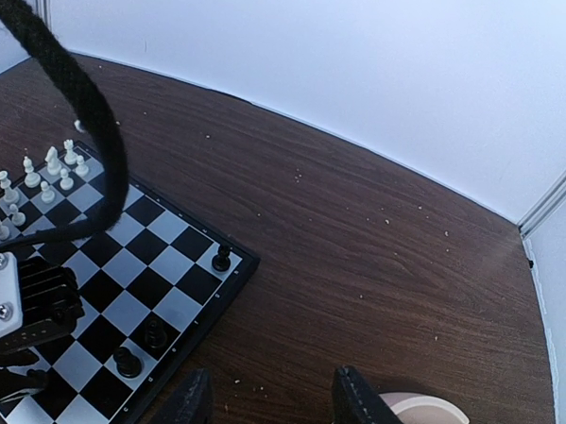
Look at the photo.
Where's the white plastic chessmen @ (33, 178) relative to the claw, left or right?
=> I'd say left.
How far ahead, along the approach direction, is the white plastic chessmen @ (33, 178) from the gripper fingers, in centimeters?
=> Close to 22.0 centimeters.
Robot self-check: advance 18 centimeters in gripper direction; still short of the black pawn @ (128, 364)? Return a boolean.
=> false
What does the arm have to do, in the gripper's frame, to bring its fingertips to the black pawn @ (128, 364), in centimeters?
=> Measured from the fingertips in the gripper's own frame, the black pawn @ (128, 364) lies 10.4 centimeters to the left, 9.5 centimeters down and 7.8 centimeters forward.
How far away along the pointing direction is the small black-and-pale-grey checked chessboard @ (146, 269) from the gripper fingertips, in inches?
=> Still 6.6 inches.
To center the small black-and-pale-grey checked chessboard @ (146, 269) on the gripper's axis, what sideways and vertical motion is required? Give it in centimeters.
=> It's 11.2 centimeters to the left and 7.0 centimeters down in the gripper's frame.
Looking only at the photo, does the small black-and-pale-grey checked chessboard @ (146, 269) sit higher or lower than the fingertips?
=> The small black-and-pale-grey checked chessboard @ (146, 269) is higher in the photo.
